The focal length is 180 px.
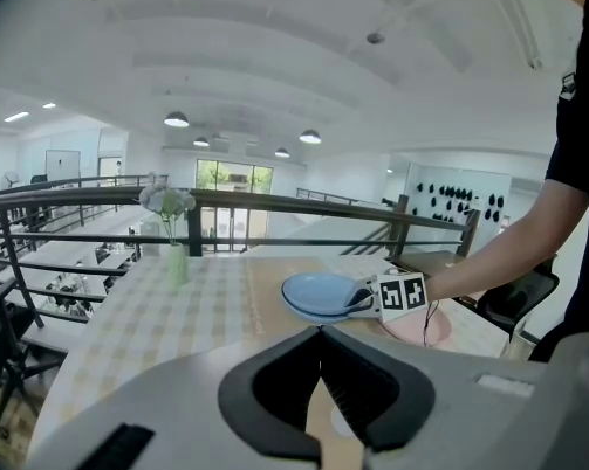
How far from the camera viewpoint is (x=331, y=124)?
442.6 centimetres

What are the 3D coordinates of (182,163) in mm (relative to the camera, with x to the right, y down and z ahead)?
(-3666, -2299, 5173)

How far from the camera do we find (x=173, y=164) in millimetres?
5105

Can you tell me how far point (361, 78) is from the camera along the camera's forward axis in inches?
104.41

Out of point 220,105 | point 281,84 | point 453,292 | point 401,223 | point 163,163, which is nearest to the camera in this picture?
point 453,292

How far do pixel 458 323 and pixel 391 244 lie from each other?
3.012 ft

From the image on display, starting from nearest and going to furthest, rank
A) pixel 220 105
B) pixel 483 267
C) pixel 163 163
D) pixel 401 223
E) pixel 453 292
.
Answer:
1. pixel 483 267
2. pixel 453 292
3. pixel 401 223
4. pixel 220 105
5. pixel 163 163

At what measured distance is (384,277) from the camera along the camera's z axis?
29.7 cm

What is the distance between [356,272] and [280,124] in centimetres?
520.3

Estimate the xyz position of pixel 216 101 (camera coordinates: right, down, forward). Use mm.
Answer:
(-2004, -3249, 3669)

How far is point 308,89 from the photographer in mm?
3223

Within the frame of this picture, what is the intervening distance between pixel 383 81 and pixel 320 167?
9.503 ft

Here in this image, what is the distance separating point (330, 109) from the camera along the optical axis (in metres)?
3.790

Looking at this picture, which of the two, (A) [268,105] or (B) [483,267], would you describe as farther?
(A) [268,105]

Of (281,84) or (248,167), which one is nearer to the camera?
(281,84)

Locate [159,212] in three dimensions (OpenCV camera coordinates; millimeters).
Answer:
(-372, -63, 440)

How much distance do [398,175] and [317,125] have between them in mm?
2703

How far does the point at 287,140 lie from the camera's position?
5.339m

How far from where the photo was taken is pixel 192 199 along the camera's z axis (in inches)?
20.69

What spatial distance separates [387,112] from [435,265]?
11.306ft

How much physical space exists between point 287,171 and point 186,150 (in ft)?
10.778

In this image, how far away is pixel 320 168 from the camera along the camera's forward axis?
16.872 feet

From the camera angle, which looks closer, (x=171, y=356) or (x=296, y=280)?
(x=171, y=356)
